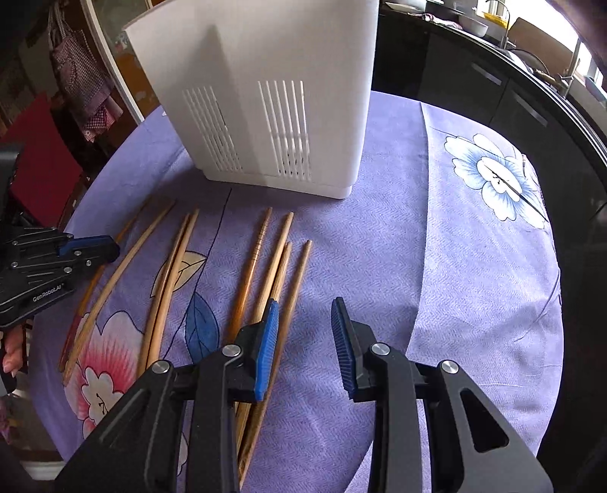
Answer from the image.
[INFO] pixel column 216, row 198 z-depth: 18.6 centimetres.
[INFO] pixel column 183, row 346 z-depth: 13.4 centimetres.
[INFO] pixel column 330, row 109 z-depth: 10.3 centimetres.
[INFO] pixel column 320, row 128 z-depth: 11.6 centimetres.
